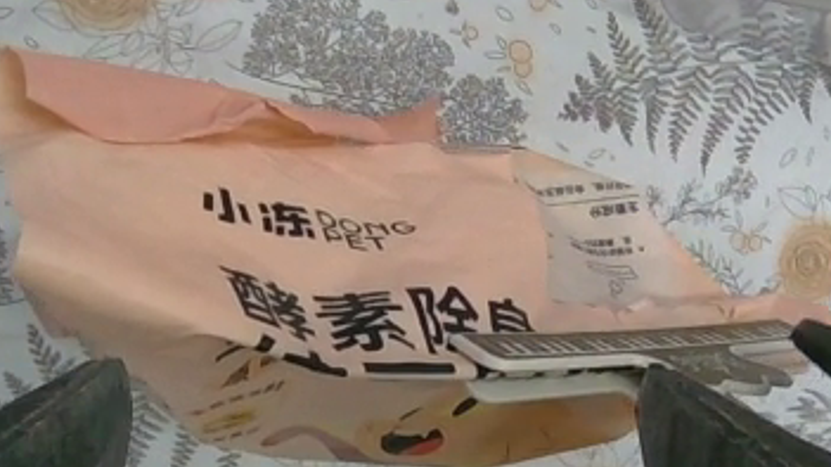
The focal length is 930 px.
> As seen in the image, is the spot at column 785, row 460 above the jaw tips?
No.
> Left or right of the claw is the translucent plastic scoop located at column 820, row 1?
For the translucent plastic scoop located at column 820, row 1, it's right.
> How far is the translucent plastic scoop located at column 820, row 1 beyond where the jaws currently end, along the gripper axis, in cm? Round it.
The translucent plastic scoop located at column 820, row 1: 26 cm.
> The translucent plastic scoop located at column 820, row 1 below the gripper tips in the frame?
No.
